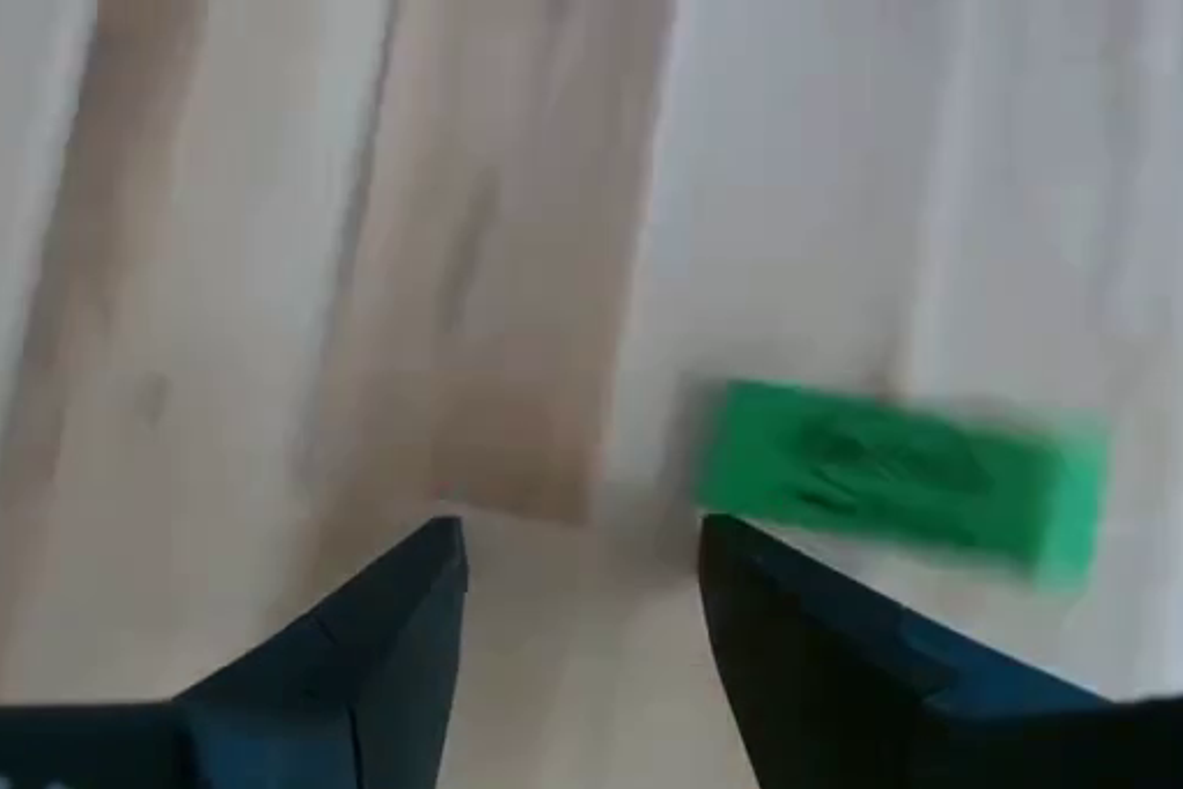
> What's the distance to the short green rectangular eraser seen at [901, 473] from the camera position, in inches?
4.4 inches
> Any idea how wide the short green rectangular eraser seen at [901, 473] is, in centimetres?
2.1 centimetres
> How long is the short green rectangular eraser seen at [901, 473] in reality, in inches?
2.5 inches
